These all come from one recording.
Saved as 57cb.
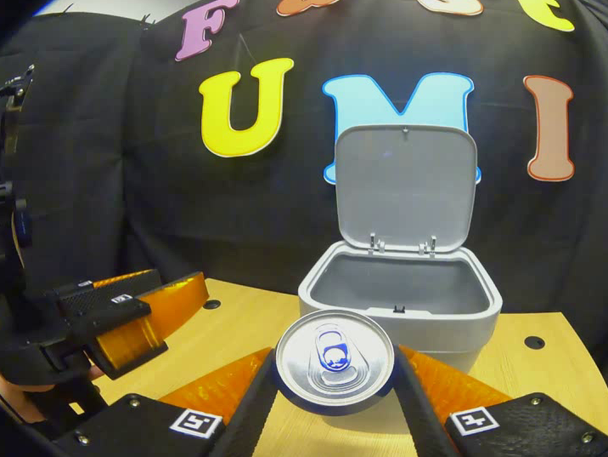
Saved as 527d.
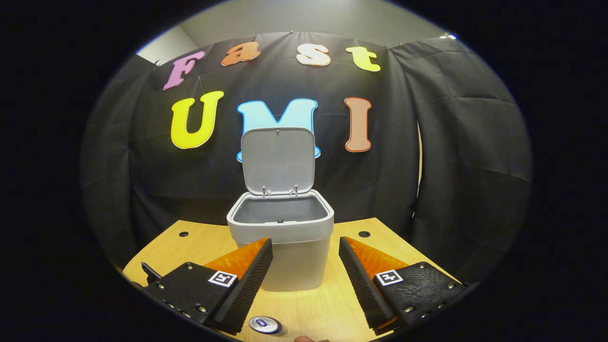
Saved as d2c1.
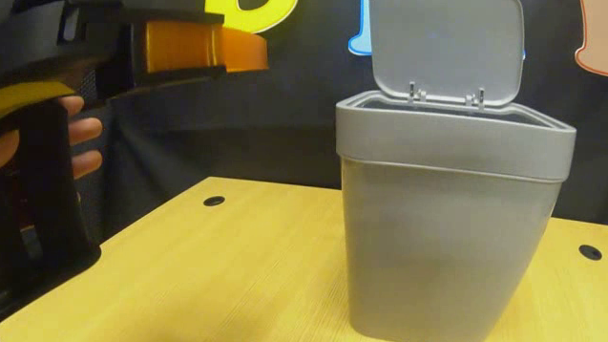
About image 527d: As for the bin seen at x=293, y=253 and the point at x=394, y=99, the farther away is the point at x=394, y=99.
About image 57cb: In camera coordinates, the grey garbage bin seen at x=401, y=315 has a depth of 21.0 centimetres.
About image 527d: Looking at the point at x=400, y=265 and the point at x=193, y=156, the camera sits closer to the point at x=400, y=265.
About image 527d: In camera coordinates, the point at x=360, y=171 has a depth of 69.6 centimetres.
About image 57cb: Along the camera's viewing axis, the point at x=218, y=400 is 8.6 centimetres out.
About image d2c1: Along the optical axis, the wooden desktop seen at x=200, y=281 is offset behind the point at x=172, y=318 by 8.2 centimetres.
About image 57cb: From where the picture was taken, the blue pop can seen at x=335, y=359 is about 11.9 centimetres away.
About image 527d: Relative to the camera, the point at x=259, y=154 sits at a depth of 37.2 centimetres.
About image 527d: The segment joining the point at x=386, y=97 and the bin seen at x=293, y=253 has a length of 85.9 centimetres.
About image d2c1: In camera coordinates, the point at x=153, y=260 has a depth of 50.9 centimetres.
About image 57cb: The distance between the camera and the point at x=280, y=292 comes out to 76.9 centimetres.
